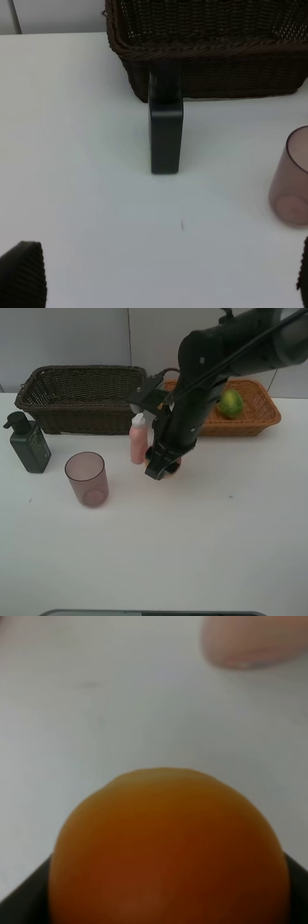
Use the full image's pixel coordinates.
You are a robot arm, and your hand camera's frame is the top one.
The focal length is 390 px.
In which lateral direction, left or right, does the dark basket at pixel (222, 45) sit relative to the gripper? right
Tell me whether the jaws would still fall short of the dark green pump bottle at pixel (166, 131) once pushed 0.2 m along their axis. Yes
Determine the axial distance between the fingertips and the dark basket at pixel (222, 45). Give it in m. 0.381
